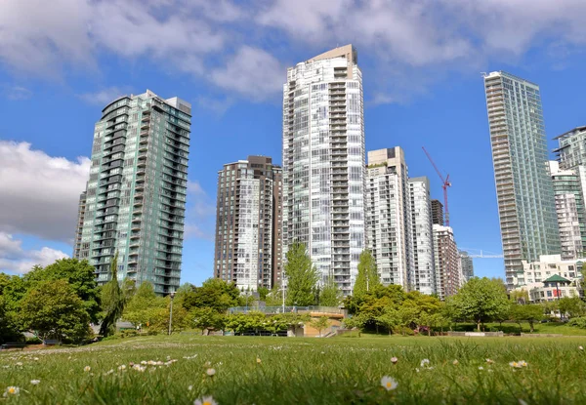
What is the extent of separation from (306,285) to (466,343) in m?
71.1

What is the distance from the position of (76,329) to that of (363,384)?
55.6 metres

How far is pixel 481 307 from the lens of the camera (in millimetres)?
76438

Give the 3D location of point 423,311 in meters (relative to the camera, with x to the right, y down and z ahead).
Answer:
(21.05, 17.66, 69.50)

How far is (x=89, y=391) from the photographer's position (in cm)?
356

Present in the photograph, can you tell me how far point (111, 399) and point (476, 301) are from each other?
269 feet

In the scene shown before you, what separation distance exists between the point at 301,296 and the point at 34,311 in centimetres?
4146

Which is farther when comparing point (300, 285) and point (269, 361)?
point (300, 285)

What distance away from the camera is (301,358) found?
7.00m

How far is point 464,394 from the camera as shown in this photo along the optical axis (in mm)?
3084

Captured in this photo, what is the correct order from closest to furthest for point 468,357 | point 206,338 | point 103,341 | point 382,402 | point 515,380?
point 382,402, point 515,380, point 468,357, point 206,338, point 103,341

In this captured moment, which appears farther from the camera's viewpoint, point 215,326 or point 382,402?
point 215,326

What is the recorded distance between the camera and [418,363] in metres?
5.55

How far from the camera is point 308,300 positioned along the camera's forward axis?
76.4m

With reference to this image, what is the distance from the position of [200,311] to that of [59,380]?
202 feet

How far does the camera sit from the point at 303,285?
77.2 metres

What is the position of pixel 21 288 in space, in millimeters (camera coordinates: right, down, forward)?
(-39347, 12478, 62500)

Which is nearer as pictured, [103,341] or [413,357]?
[413,357]

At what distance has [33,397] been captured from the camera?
143 inches

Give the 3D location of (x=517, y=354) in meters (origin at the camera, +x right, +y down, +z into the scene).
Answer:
(3.15, 2.14, 6.06)

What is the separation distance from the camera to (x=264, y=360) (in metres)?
6.93

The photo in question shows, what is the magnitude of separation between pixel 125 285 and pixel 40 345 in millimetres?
29352

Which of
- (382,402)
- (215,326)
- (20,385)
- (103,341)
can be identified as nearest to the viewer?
(382,402)
